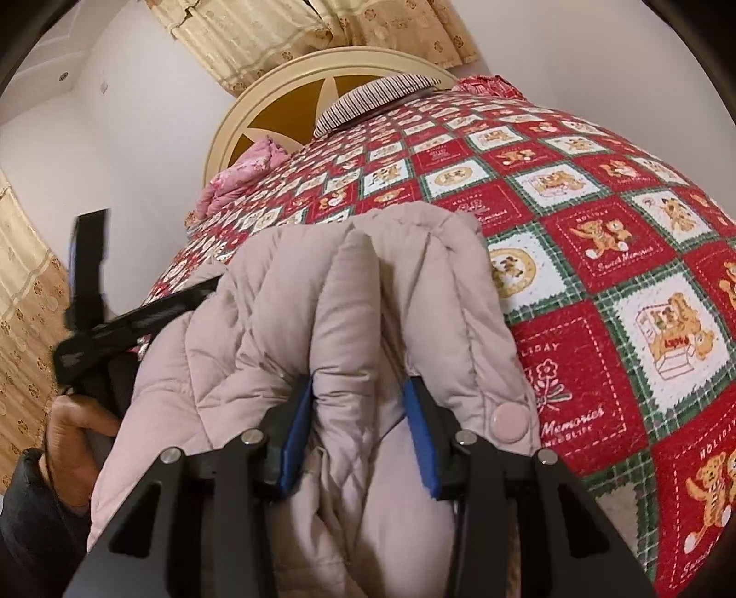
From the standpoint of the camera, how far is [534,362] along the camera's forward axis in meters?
0.125

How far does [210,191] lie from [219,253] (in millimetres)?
963

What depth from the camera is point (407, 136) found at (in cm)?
55.2

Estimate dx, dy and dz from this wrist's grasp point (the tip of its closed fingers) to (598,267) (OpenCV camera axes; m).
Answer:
(0.156, -0.066, 0.005)

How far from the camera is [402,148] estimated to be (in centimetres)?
49.6

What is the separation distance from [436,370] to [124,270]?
2157 mm

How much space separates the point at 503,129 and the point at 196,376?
0.528 m

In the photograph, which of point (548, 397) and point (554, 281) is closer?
point (548, 397)

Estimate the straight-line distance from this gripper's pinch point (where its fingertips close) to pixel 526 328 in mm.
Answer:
98

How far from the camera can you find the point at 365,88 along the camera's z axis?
1008 mm

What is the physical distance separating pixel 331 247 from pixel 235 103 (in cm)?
182.5

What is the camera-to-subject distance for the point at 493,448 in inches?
2.64

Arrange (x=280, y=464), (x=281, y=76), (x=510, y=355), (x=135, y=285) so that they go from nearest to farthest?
(x=280, y=464) < (x=510, y=355) < (x=281, y=76) < (x=135, y=285)

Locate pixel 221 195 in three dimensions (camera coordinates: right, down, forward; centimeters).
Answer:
(-72.7, -60.8, 124.2)

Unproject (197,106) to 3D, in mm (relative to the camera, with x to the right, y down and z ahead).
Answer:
(-1073, -1352, 1229)

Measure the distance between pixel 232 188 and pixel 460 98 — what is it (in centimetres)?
110.9

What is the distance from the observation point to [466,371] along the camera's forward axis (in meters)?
0.096

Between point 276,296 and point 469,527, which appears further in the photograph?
point 276,296

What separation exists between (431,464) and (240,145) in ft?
6.288

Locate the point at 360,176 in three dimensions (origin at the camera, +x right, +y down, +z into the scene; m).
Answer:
(0.000, -0.249, 0.476)

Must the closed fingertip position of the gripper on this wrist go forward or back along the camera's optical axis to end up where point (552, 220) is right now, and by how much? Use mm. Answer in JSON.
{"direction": "forward", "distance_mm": 51}

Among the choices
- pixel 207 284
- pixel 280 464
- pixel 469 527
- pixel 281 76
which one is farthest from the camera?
pixel 281 76

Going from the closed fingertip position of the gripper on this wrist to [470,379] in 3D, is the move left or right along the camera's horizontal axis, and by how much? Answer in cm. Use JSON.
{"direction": "right", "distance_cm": 3.9}

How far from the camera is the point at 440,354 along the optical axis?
4.07 inches

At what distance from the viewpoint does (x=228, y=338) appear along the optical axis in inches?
5.08

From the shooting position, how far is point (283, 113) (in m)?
1.303

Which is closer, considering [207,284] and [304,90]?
[207,284]
